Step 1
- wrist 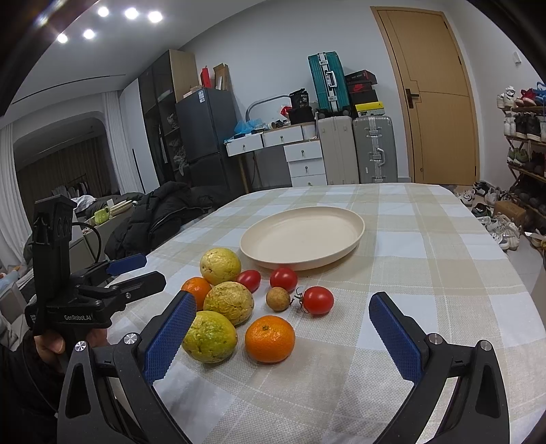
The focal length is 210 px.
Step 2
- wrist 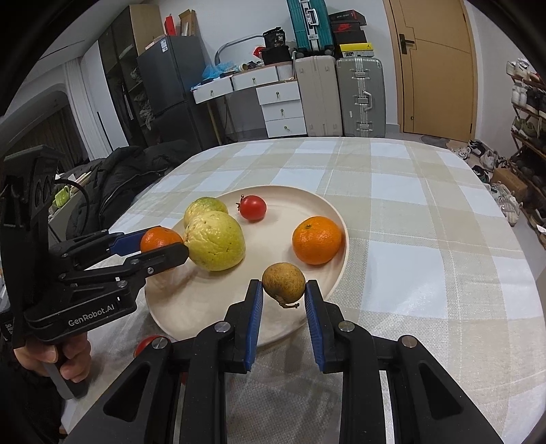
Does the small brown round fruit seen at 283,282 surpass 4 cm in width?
no
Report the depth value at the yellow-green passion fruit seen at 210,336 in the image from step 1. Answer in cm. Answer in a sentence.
The yellow-green passion fruit seen at 210,336 in the image from step 1 has a depth from the camera of 14.8 cm.
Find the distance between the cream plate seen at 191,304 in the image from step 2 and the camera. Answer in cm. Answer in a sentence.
By my estimate, the cream plate seen at 191,304 in the image from step 2 is 17.7 cm from the camera.
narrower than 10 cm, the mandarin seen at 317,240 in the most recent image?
yes
